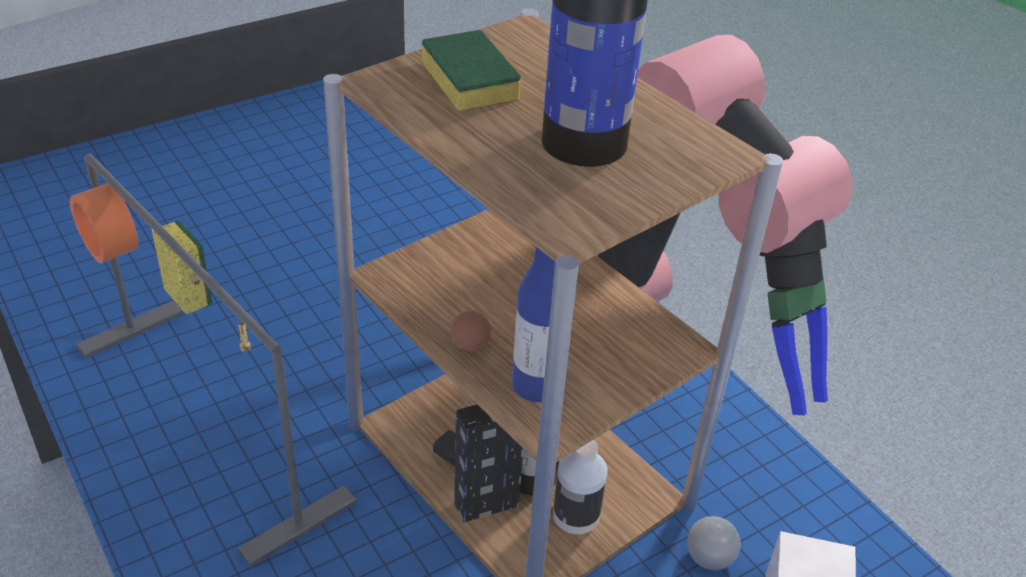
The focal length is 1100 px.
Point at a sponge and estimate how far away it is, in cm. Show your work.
Location: (470, 70)
Edges: (433, 76), (509, 62)
Apparent size = sqrt((509 - 433)^2 + (76 - 62)^2) = 77 px
Real size ≈ 8.3 cm
Distance from the camera = focal length * real size / apparent size = 1100 * 8.3 / 77 = 118.6 cm
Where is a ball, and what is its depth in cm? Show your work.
Location: (470, 330)
Edges: (450, 330), (490, 330)
Apparent size = 490 - 450 = 40 px
Real size ≈ 4.6 cm
Distance from the camera = focal length * real size / apparent size = 1100 * 4.6 / 40 = 126.5 cm
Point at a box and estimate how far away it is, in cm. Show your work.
Location: (485, 466)
Edges: (455, 463), (521, 464)
Apparent size = sqrt((521 - 455)^2 + (464 - 463)^2) = 66 px
Real size ≈ 8.7 cm
Distance from the camera = focal length * real size / apparent size = 1100 * 8.7 / 66 = 145.0 cm
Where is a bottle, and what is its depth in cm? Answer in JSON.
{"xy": [579, 490], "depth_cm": 136.3}
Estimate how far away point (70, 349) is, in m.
1.64
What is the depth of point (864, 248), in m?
3.19
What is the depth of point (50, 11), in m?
4.00
